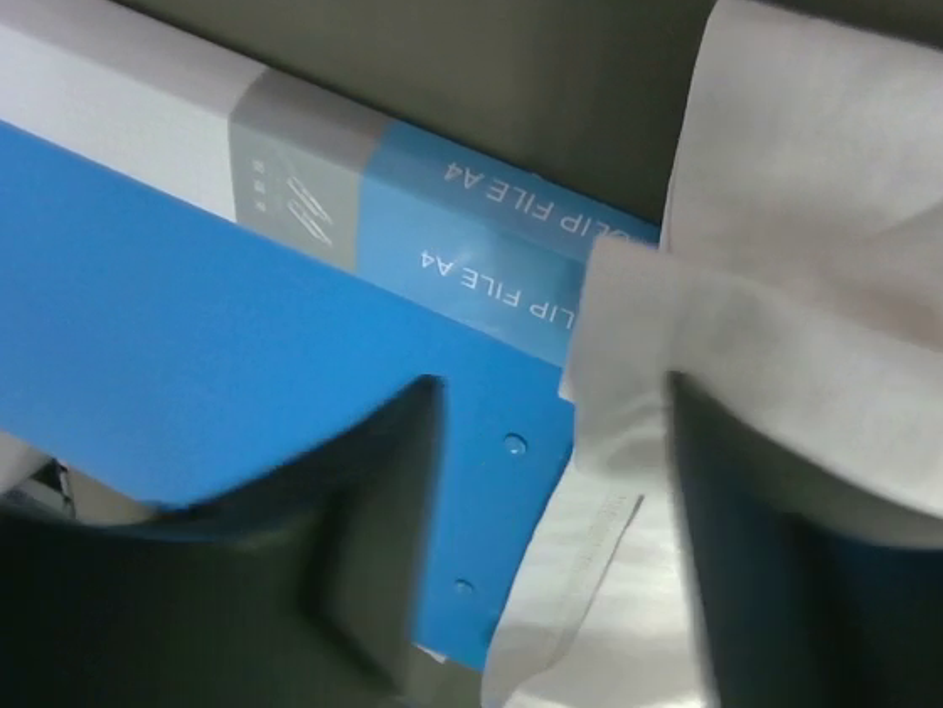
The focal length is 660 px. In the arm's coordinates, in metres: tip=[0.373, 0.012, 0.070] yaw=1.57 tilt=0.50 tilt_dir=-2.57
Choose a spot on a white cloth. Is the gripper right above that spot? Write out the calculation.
White cloth: pixel (863, 277)
Going straight down, the gripper lands at: (567, 360)
Error right in the picture ≈ 0.064 m
Error up in the picture ≈ 0.024 m
Picture right, in the arm's axes = (cos(yaw), sin(yaw)) = (cos(1.57), sin(1.57)) = (0.001, 1.000)
Picture up, in the arm's axes = (-sin(yaw), cos(yaw)) = (-1.000, 0.001)
Move = error right × picture right + error up × picture up = 0.064 × (0.001, 1.000) + 0.024 × (-1.000, 0.001) = (-0.024, 0.064) m
Goal = tip + move = (0.373, 0.012) + (-0.024, 0.064) = (0.349, 0.076) m
Distance to move = √((-0.024)² + 0.064²) = 0.068 m
Lined up (within 0.02 m)? 0.068 ≥ 0.02, so no
